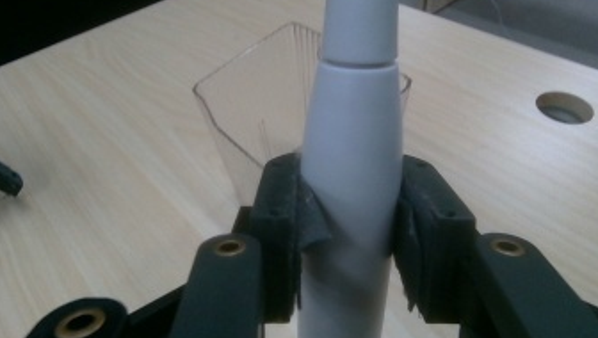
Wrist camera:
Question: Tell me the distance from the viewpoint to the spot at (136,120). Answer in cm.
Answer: 40.5 centimeters

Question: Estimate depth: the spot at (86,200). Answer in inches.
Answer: 13.2 inches

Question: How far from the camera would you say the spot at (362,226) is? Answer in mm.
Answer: 89 millimeters

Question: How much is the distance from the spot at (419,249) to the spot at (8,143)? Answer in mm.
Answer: 455 millimeters

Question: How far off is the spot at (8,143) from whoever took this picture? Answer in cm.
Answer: 39.8 centimeters

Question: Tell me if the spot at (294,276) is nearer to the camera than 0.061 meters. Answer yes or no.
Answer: no

